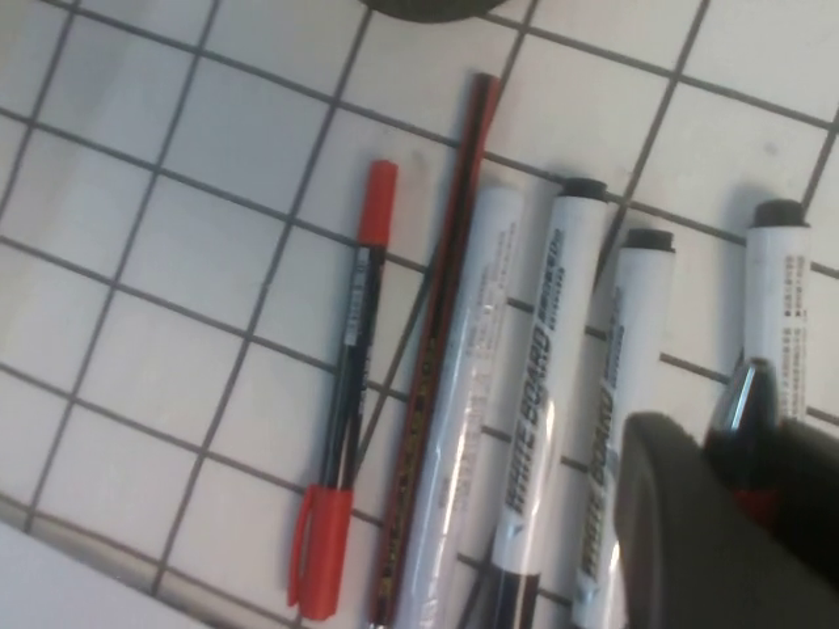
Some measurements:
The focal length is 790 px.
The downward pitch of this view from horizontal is 82 deg.
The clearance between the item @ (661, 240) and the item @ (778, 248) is 0.021m.
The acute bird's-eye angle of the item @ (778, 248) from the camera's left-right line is 89 deg.
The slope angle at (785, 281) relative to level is 5 deg.
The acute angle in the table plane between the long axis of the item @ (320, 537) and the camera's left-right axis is 81 deg.
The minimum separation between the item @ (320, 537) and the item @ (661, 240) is 0.068m.
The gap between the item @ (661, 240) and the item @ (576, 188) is 0.012m.
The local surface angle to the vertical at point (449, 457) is 86 deg.
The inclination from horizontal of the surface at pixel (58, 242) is 0 deg.
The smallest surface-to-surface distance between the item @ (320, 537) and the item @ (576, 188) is 0.048m.
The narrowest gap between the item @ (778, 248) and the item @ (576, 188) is 0.042m.
